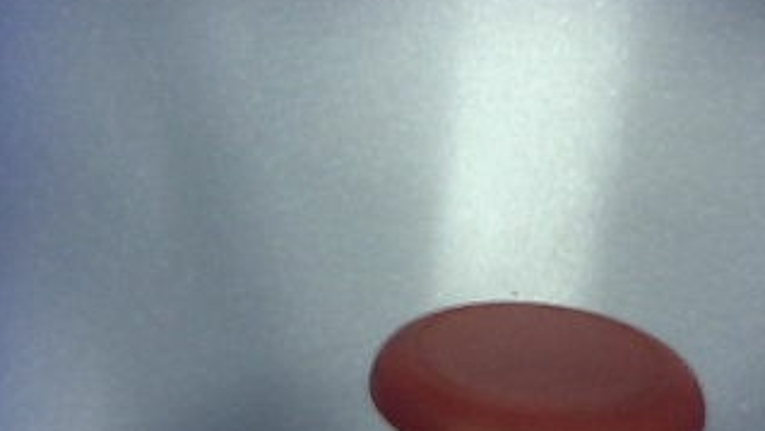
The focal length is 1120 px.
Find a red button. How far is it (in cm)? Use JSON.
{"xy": [535, 400], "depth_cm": 13.2}
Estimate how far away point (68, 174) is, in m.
0.172
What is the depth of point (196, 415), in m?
0.181
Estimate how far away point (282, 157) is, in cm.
17.2
